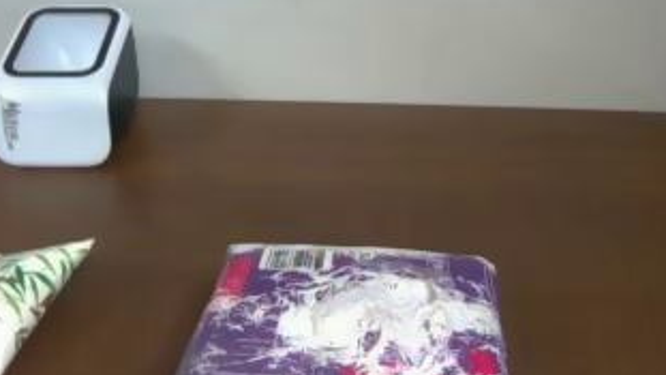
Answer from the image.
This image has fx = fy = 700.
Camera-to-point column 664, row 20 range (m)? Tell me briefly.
0.573 m.
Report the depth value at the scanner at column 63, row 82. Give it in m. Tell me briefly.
Estimated at 0.506 m.
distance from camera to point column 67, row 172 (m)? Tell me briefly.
Depth: 0.524 m.
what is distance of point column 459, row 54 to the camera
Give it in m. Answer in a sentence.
It's about 0.604 m away.
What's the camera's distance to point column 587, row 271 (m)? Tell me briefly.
Roughly 0.411 m.
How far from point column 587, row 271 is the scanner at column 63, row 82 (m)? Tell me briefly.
Close to 0.381 m.
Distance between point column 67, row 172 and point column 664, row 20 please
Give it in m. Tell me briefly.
About 0.497 m, straight-line.
